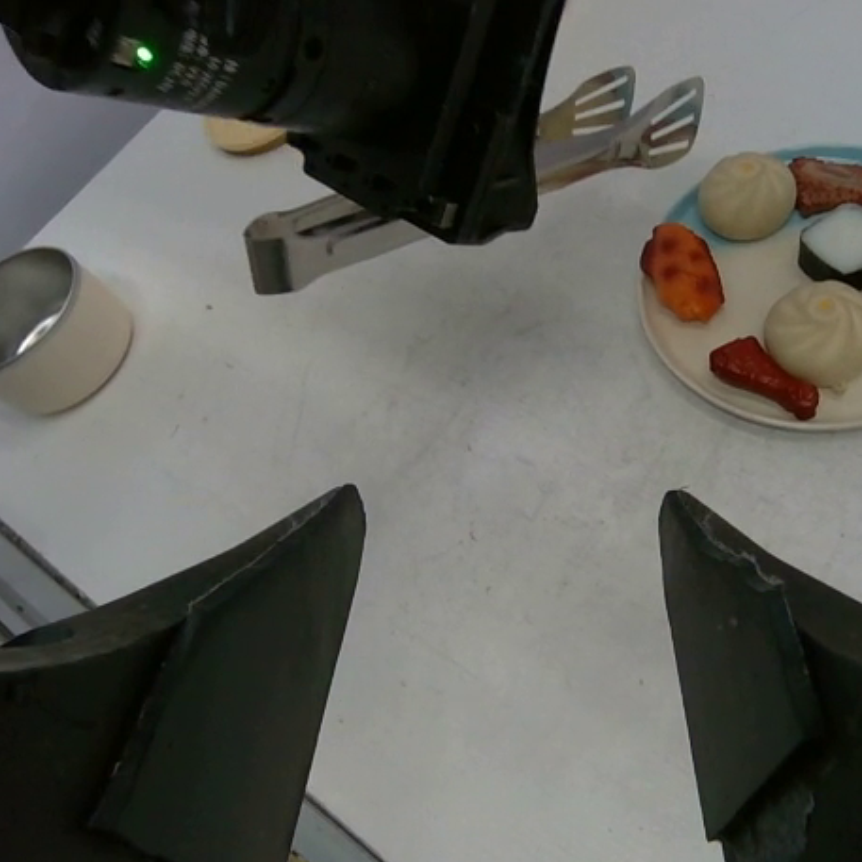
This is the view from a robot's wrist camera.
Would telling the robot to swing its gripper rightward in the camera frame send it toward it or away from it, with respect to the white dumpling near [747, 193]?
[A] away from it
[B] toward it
[B] toward it
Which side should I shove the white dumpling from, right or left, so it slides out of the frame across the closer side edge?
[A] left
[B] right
[A] left
